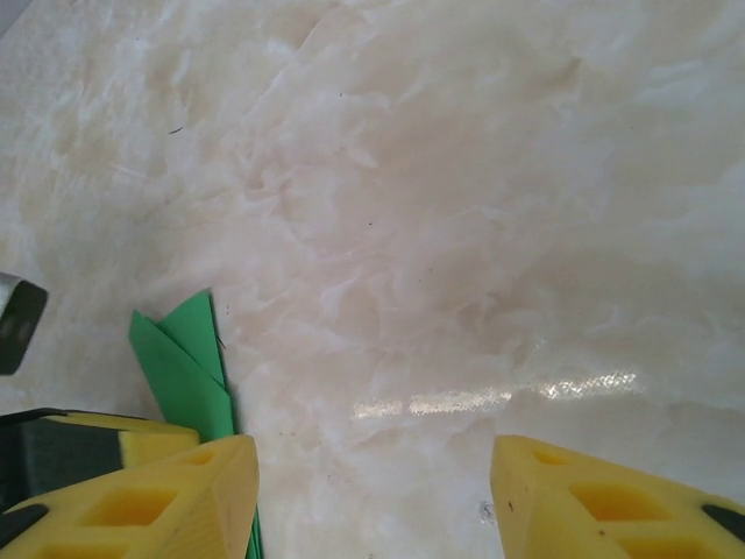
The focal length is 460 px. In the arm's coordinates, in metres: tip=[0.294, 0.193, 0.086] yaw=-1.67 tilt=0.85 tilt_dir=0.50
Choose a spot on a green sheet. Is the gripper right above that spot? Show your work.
Green sheet: at (177, 349)
Where the gripper would land: (495, 428)
Offset right in the picture ≈ -0.169 m
Offset up in the picture ≈ 0.033 m
Picture right, in the arm's axes = (cos(yaw), sin(yaw)) = (cos(-1.67), sin(-1.67)) = (-0.099, -0.995)
Picture up, in the arm's axes = (-sin(yaw), cos(yaw)) = (0.995, -0.099)
Move = offset right × picture right + offset up × picture up = -0.169 × (-0.099, -0.995) + 0.033 × (0.995, -0.099) = (0.050, 0.165) m
New position = tip + move = (0.294, 0.193) + (0.050, 0.165) = (0.344, 0.358) m
Distance to move = √(0.050² + 0.165²) = 0.172 m
Lined up (within 0.02 m)? 0.172 ≥ 0.02, so no
